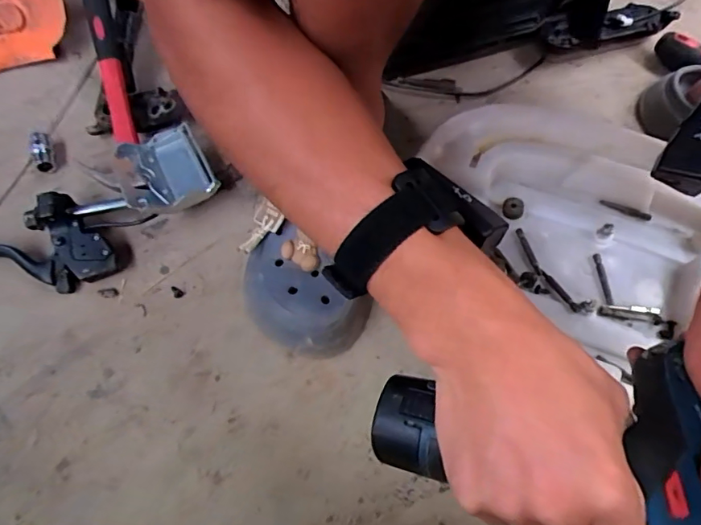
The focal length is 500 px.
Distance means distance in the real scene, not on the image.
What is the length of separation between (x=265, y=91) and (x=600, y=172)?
0.369m

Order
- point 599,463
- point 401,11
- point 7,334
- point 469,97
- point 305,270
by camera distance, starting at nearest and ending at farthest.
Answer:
point 599,463 < point 401,11 < point 305,270 < point 7,334 < point 469,97

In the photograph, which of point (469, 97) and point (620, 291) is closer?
point (620, 291)

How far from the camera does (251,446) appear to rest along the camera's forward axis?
0.406 m

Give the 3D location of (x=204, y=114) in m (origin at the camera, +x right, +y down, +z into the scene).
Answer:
(-0.069, -0.070, 0.239)

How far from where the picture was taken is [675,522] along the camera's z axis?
0.213 meters

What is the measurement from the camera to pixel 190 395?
1.388 ft

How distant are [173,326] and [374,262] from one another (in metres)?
0.273

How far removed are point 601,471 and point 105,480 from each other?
0.361 meters

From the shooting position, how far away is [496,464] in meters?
0.215

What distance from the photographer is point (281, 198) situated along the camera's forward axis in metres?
0.249

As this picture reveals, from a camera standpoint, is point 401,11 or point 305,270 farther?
point 305,270

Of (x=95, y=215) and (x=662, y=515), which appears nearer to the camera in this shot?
(x=662, y=515)

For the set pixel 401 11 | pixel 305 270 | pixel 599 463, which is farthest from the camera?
pixel 305 270

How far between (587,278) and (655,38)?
0.336 meters

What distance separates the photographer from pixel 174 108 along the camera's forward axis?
0.536m

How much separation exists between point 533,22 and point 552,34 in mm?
27

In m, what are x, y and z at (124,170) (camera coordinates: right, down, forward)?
(-0.212, -0.086, 0.476)

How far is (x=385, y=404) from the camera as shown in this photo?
27.4 cm

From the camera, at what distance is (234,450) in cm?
40.5

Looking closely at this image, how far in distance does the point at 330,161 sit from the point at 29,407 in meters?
0.353

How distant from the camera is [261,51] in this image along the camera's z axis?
23.8 cm

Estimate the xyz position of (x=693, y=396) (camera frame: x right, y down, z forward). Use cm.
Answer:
(16.2, 6.4, 23.6)
